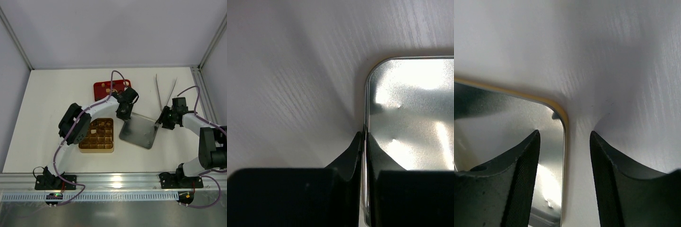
the silver lid at pixel column 443, row 123 left-right relation to gripper: Right
axial distance tip to the silver lid at pixel column 443, row 123: 0.8 centimeters
